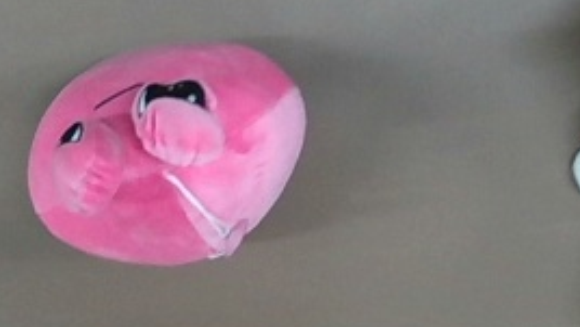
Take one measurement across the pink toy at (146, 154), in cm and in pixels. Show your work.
True size ≈ 17.4 cm
Edge pixels: (31, 154), (297, 154)
Apparent size = 297 - 31 = 266 px
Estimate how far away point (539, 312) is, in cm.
64.8
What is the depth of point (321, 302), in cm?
65.7
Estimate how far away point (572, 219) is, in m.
0.636
